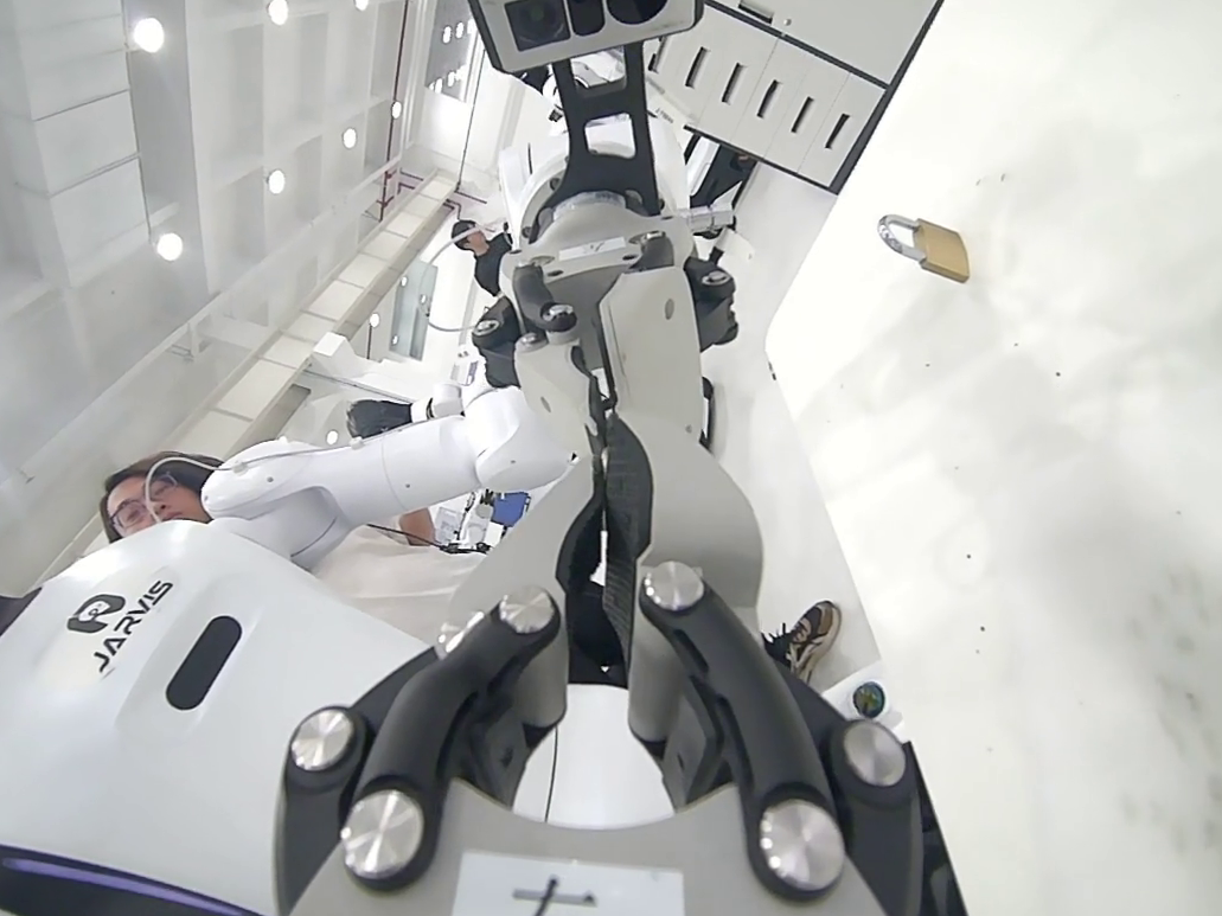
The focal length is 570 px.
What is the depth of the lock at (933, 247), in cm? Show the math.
True size ≈ 6.4 cm
Edge pixels: (877, 227), (968, 261)
Size in pixels = sqrt((968 - 877)^2 + (261 - 227)^2) = 97 px
Distance = focal length * true size / size in pixels = 570 * 6.4 / 97 = 37.6 cm
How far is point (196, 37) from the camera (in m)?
3.626
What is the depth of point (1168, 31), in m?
0.263
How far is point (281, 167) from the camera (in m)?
5.018
